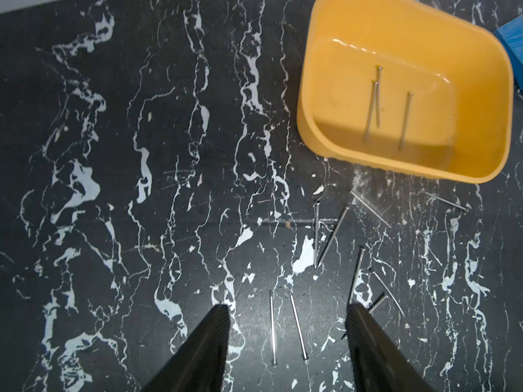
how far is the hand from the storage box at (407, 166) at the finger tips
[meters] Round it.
roughly 0.18 m
